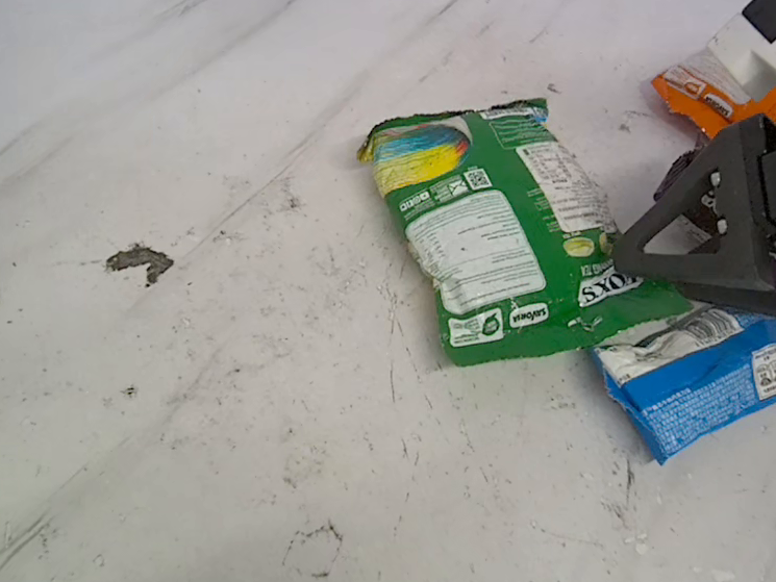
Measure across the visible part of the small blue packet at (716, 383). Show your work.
True size ≈ 5.4 cm
Edges: (685, 316), (733, 421)
Size in pixels = √((733 − 685)² + (421 − 316)²) = 115 px
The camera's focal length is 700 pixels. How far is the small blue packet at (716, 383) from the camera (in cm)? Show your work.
Distance from the camera = focal length × true size / size in pixels = 700 × 5.4 / 115 = 32.9 cm
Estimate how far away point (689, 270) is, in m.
0.31
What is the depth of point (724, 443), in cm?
34.2
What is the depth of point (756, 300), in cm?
31.7
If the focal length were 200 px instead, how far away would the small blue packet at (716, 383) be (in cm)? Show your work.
Distance from the camera = focal length × true size / size in pixels = 200 × 5.4 / 115 = 9.4 cm
